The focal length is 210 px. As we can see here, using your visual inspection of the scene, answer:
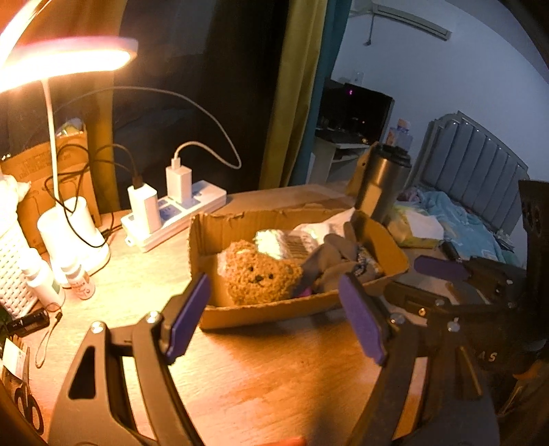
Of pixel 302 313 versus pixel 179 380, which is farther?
pixel 302 313

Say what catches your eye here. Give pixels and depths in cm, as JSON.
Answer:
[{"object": "table", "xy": [274, 370], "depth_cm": 17.2}, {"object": "teddy bear", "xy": [260, 274], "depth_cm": 17.9}]

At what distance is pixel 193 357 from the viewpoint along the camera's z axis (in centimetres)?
16.7

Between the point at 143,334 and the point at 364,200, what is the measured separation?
0.401 metres

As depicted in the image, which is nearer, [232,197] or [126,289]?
[126,289]

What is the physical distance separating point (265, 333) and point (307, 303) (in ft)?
0.209

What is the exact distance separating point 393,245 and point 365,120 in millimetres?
1595

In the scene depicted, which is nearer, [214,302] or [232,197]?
[214,302]

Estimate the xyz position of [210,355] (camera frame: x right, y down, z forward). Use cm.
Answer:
(-6.2, 13.3, 17.3)

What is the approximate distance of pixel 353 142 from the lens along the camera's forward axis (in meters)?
1.212

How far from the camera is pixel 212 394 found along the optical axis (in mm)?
140

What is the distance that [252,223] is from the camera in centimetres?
27.5

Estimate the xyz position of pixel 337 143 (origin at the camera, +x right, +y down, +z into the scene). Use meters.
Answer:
(0.360, -0.434, 1.067)

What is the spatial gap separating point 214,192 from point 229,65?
0.612m

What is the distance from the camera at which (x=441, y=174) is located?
1488 millimetres

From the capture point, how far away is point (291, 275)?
0.186m

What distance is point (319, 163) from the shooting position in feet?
3.836

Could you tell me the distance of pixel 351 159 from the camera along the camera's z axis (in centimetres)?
139.5
